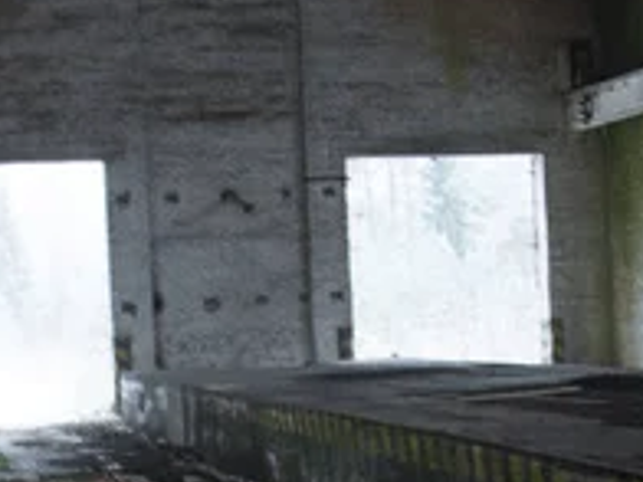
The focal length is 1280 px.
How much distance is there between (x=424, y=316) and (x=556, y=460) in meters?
30.4

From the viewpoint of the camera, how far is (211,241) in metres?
18.0

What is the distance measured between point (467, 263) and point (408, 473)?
30.3 meters

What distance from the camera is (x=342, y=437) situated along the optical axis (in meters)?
8.21

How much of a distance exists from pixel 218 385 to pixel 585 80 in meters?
8.53

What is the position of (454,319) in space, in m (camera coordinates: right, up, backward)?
(3.71, -2.23, -36.08)

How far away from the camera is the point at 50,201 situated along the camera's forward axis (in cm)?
3886

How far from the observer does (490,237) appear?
124 feet

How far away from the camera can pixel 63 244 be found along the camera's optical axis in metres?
39.0

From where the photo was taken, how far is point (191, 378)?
14066 mm

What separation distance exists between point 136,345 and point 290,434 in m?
8.61

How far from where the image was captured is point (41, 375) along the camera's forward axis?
115 ft

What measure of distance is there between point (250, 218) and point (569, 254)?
15.7ft

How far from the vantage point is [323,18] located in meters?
18.6

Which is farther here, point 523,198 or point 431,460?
point 523,198

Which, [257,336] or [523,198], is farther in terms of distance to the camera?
[523,198]

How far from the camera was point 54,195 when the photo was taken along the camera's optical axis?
38.6 metres

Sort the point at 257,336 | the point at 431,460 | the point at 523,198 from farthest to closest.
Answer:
the point at 523,198
the point at 257,336
the point at 431,460

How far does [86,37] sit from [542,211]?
7.08m

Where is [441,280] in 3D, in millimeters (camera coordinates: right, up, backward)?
(3388, -1140, -36613)

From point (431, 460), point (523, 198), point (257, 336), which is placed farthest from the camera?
point (523, 198)

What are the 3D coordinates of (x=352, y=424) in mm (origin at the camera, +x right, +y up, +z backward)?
(192, -1154, -7995)
